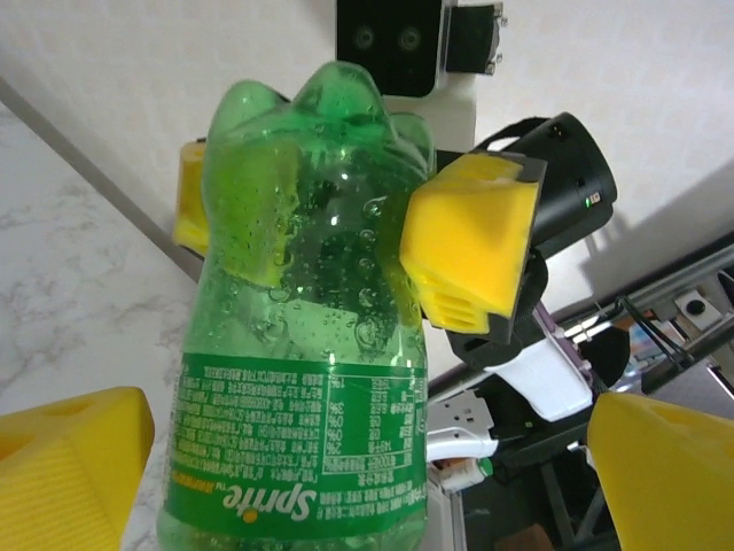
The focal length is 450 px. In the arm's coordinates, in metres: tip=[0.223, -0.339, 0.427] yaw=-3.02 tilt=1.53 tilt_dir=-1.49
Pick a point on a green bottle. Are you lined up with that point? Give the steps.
Green bottle: pixel (296, 448)
Spot straight below the gripper: (369, 413)
Gap right in the picture ≈ -0.011 m
Gap up in the picture ≈ -0.011 m
Picture right, in the arm's axes = (cos(yaw), sin(yaw)) = (cos(-3.02), sin(-3.02)) = (-0.993, -0.121)
Picture up, in the arm's axes = (-sin(yaw), cos(yaw)) = (0.121, -0.993)
Move = gap right * picture right + gap up * picture up = -0.011 * (-0.993, -0.121) + (-0.011) * (0.121, -0.993) = (0.010, 0.012) m
Goal = tip + move = (0.223, -0.339) + (0.010, 0.012) = (0.233, -0.327) m
Length of the move = sqrt(0.010^2 + 0.012^2) = 0.016 m
Lined up (within 0.02 m)? 0.016 < 0.02, so yes
